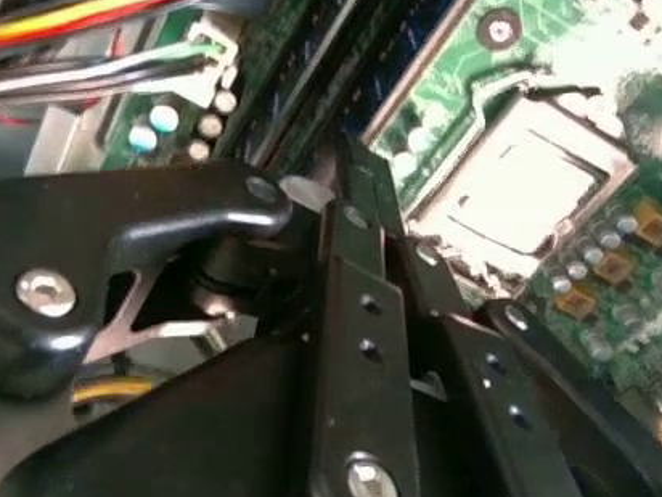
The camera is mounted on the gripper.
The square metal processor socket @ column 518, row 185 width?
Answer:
My estimate is 56 mm.
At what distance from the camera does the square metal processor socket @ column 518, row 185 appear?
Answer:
Approximately 194 mm.
